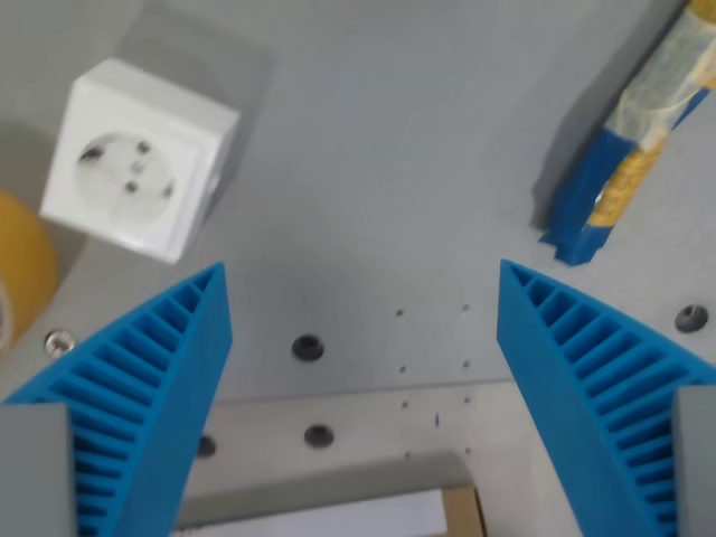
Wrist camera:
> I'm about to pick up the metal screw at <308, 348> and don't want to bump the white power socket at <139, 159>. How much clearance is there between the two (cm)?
9.0 cm.
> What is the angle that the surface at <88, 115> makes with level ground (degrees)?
4°.
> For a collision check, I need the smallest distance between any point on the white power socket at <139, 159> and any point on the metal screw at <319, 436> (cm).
14.5 cm.
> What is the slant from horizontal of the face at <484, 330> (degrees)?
0°.
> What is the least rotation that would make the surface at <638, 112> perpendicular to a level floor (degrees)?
23°.
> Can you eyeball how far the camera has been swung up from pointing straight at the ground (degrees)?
25°.
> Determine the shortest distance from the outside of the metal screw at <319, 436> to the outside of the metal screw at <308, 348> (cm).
4.4 cm.
